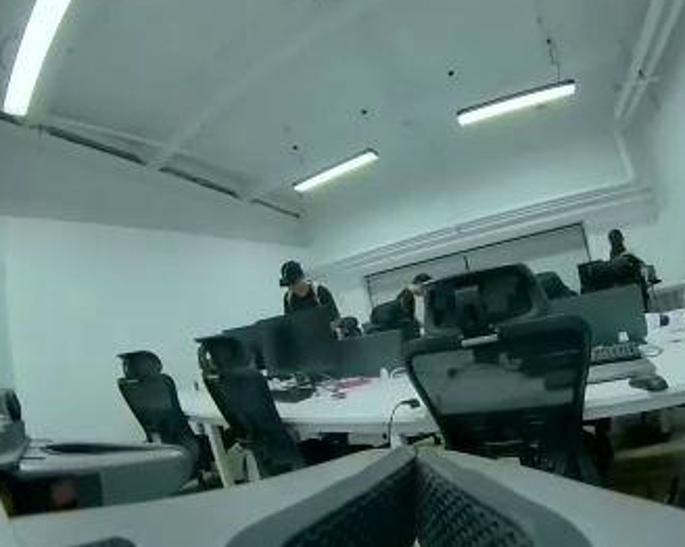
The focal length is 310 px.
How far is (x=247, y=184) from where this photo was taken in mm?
4742

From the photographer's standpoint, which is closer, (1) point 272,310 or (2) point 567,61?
(2) point 567,61

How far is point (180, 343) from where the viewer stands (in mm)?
3511

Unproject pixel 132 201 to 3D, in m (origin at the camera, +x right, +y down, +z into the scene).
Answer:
(-2.454, -0.830, 3.470)

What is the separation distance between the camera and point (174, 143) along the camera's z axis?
332.7cm

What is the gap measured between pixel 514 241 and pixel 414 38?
2.805 metres

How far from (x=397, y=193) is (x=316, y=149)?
1.309 metres

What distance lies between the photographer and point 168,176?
3910 mm

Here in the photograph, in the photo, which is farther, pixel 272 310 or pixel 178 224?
pixel 272 310

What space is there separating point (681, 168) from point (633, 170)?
81.6 cm

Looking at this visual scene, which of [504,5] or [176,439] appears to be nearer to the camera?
[176,439]

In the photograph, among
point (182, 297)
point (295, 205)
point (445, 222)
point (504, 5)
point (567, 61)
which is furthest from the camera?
point (295, 205)

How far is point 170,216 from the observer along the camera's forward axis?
3.825m

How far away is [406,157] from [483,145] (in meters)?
1.121

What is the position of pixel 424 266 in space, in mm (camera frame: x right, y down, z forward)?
(1224, -116, 4606)

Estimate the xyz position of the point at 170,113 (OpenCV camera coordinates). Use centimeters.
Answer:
(-185.4, -164.8, 307.5)

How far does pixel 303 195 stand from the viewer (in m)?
5.490

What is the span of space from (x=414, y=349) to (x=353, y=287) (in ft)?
14.428

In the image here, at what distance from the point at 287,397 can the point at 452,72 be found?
10.928ft

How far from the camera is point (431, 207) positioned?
13.983 feet

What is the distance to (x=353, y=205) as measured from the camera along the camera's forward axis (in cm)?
496.3

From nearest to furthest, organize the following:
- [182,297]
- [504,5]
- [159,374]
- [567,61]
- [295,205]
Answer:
[159,374]
[504,5]
[567,61]
[182,297]
[295,205]

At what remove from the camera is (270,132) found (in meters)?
3.695
